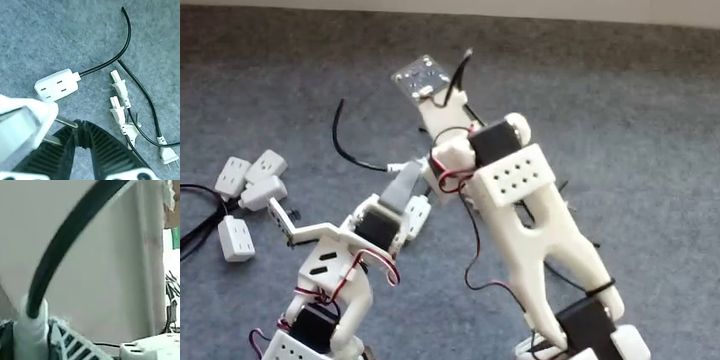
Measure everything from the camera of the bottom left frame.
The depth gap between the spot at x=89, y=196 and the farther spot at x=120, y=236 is 53.3cm.
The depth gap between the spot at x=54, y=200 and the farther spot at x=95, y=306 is 22.7cm.
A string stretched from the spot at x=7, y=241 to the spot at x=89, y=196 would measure 53.6cm.
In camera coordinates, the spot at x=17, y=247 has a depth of 63.1cm.
